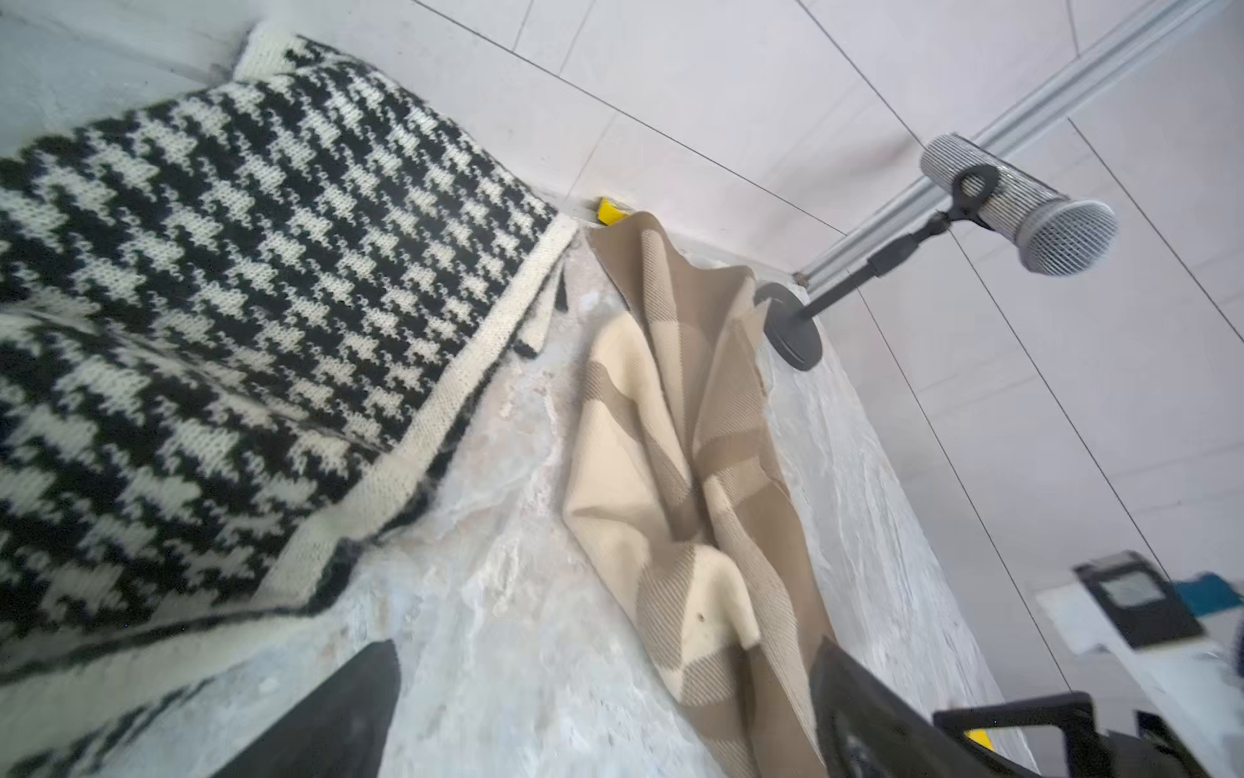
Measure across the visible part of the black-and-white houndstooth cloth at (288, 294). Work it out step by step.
True span ≈ 27.6 cm
Opposite edges: (288, 36), (288, 633)
Span in pixels = 633 - 36 = 597 px
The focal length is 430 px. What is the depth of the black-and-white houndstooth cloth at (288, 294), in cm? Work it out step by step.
Distance from the camera = focal length * true span / span in pixels = 430 * 27.6 / 597 = 19.9 cm
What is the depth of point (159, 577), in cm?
13.3
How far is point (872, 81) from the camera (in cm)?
39.1
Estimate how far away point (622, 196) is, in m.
0.413
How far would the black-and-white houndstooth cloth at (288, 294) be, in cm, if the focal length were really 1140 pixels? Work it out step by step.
Distance from the camera = focal length * true span / span in pixels = 1140 * 27.6 / 597 = 52.7 cm
